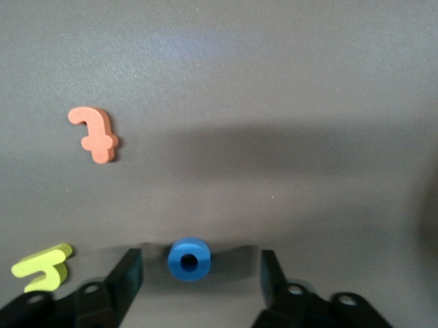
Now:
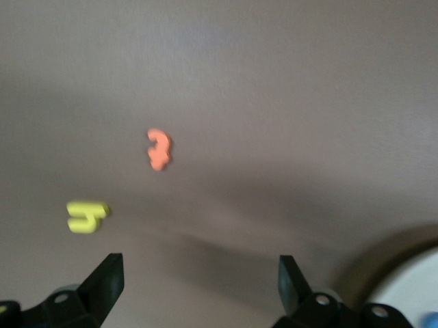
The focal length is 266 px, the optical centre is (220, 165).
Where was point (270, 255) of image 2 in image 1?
[312, 214]
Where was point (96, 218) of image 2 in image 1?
[56, 265]
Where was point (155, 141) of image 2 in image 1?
[84, 125]
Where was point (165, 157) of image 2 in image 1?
[109, 140]
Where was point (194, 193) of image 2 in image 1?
[172, 174]
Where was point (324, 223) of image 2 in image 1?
[367, 139]
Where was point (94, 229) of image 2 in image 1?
[60, 280]
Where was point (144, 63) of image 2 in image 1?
[13, 16]
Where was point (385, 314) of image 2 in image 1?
on the gripper
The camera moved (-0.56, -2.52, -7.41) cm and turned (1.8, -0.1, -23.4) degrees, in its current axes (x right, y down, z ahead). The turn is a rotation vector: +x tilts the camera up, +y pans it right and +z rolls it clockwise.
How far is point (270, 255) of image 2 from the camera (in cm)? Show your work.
Match in image 1: (312, 214)
Lens distortion: small
Corrected for the turn = (312, 214) rotated by (-1.8, 0.1, 23.4) degrees = (284, 255)
Shift in x = 284 - 270 = 14 px
Pixels from centre = 284 - 220 = 64 px
Depth = (focal length * move right - pixels from centre * move ahead) / shift = (266 * (-0.56) - 64 * (-7.41)) / 14 = (-148.96 - (-474.24)) / 14 = 325.28 / 14 = 23.2 cm
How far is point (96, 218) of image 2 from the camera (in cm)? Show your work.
Match in image 1: (56, 265)
Lens distortion: small
Corrected for the turn = (56, 265) rotated by (-1.8, 0.1, 23.4) degrees = (27, 200)
Shift in x = 27 - 96 = -69 px
Pixels from centre = 27 - 220 = -193 px
Depth = (focal length * move right - pixels from centre * move ahead) / shift = (266 * (-0.56) - (-193) * (-7.41)) / (-69) = (-148.96 - 1430.13) / (-69) = -1579.09 / (-69) = 22.9 cm
